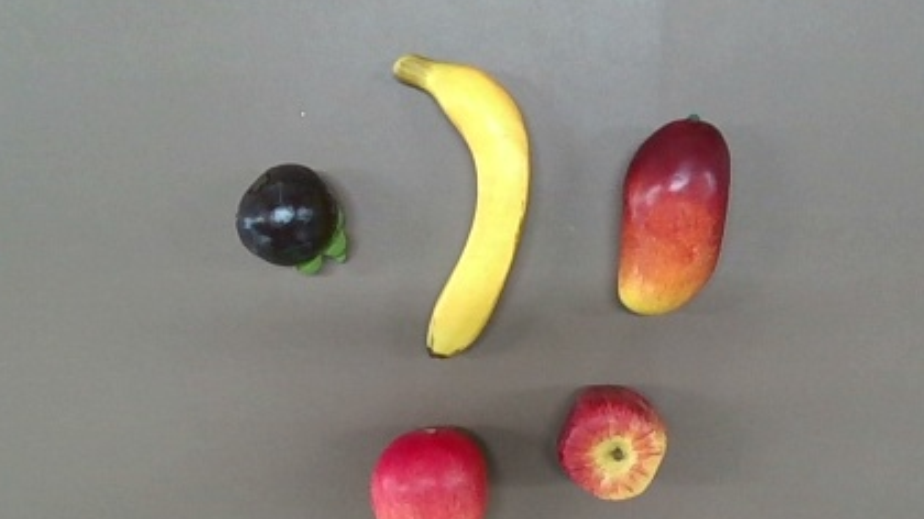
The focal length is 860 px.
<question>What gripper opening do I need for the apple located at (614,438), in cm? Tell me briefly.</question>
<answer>The width across the apple located at (614,438) works out to 6.4 cm.</answer>
